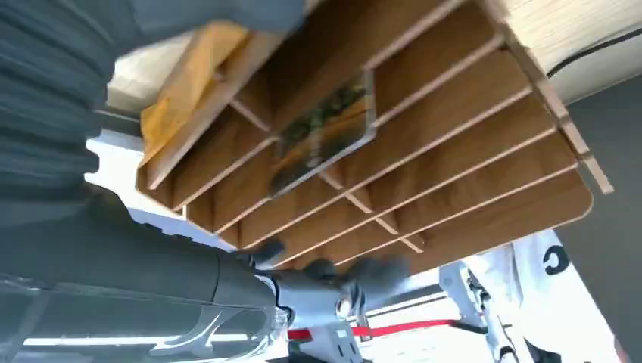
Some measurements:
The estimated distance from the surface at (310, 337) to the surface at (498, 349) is 104.4 centimetres.
